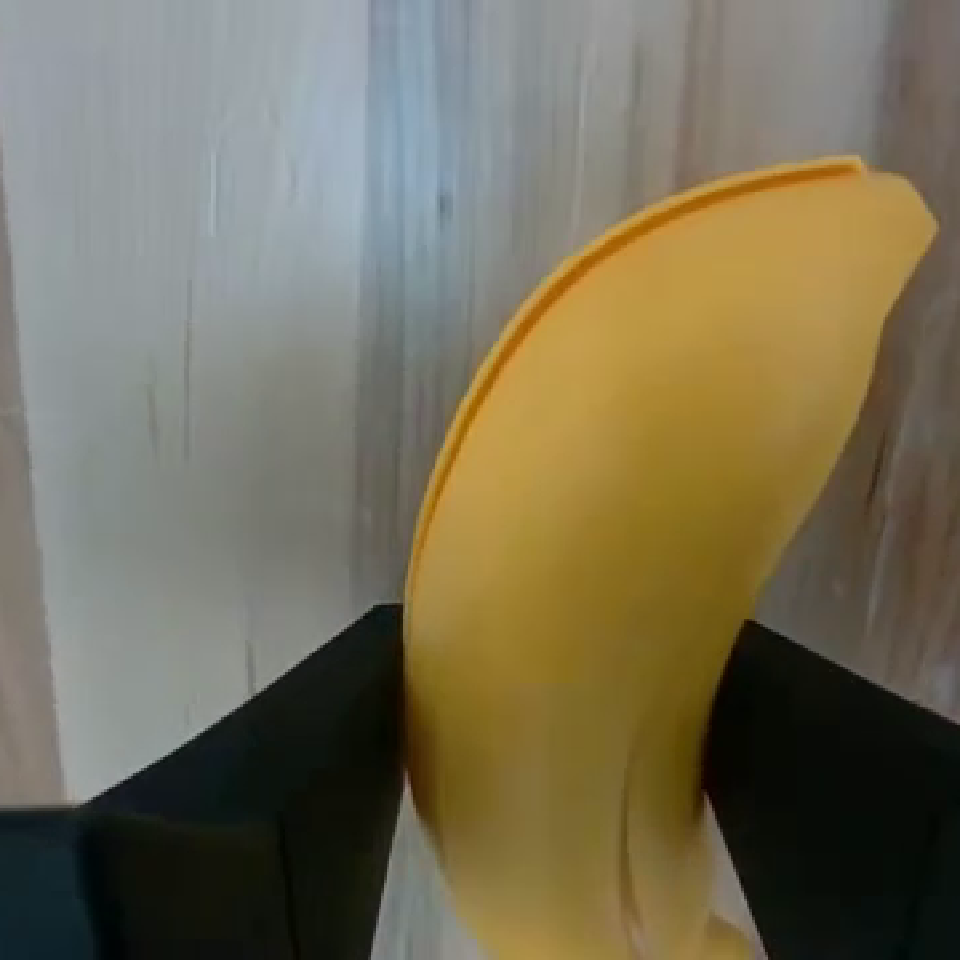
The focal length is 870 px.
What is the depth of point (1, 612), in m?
0.119
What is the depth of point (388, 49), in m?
0.092
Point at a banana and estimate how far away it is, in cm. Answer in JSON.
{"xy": [665, 396], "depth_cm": 7.6}
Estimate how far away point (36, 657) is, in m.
0.121
